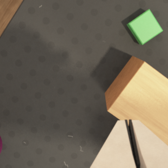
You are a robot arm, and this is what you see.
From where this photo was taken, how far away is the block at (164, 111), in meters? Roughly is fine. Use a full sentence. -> From the viewpoint of this photo, the block at (164, 111) is 0.23 m away.
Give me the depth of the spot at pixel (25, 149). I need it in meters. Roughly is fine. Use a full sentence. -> The range from the camera to the spot at pixel (25, 149) is 0.32 m.
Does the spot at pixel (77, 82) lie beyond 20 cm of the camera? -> yes
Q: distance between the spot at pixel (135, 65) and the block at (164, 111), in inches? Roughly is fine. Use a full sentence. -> The vector from the spot at pixel (135, 65) to the block at (164, 111) has a length of 2 in.
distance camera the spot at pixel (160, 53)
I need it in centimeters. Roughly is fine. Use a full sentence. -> Relative to the camera, the spot at pixel (160, 53) sits at a depth of 30 cm.
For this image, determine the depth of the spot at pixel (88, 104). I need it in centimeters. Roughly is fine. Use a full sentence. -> Measured from the camera, the spot at pixel (88, 104) is 31 cm away.
